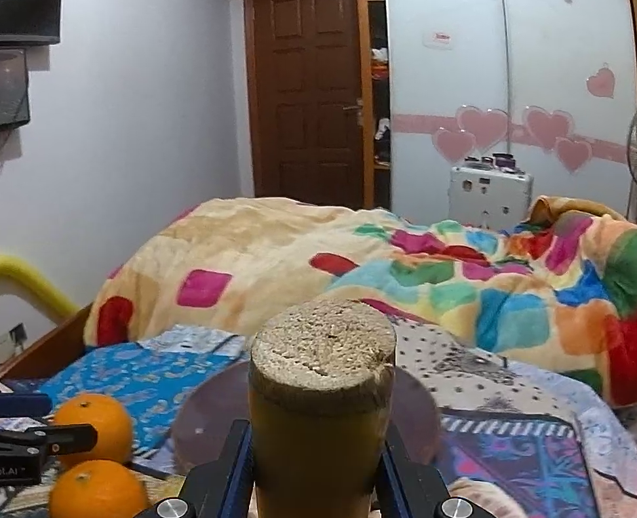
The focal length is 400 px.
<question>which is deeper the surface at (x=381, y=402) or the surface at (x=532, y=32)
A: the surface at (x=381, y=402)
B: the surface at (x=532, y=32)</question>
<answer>B</answer>
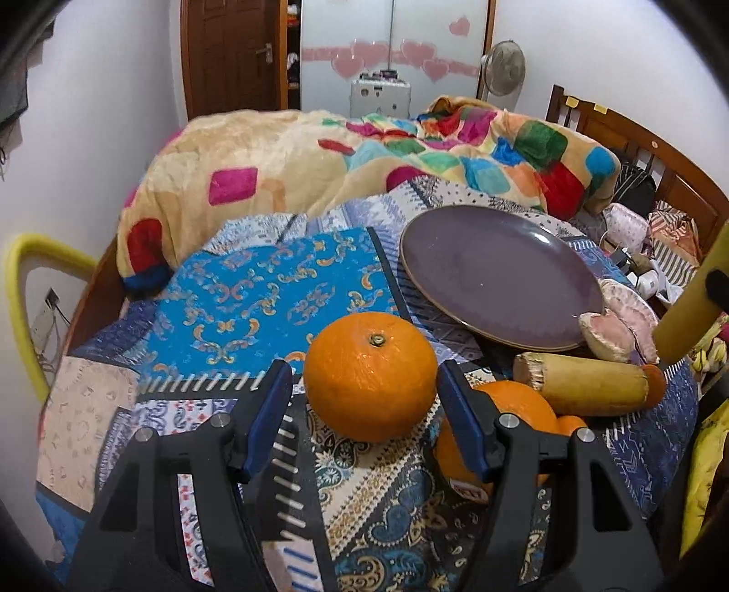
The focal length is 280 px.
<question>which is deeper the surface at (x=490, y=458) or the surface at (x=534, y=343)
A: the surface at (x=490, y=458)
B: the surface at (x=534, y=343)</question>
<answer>B</answer>
